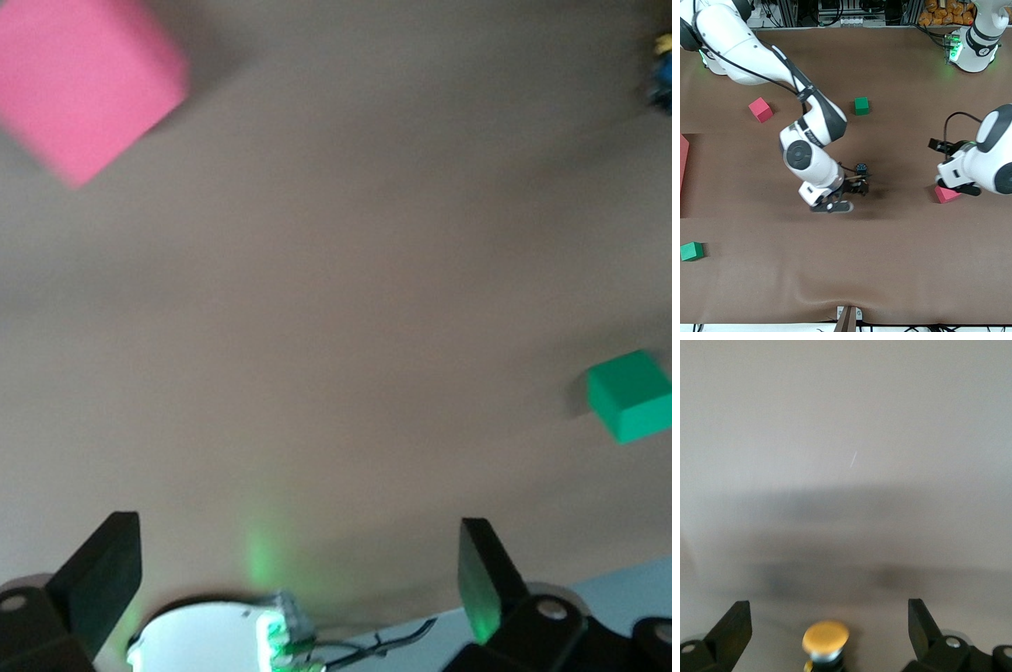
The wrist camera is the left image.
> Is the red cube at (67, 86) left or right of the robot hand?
Left
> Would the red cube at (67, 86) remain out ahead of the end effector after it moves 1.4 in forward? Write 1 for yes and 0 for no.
1
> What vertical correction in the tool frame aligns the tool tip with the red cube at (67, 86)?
Up: 6.1 in
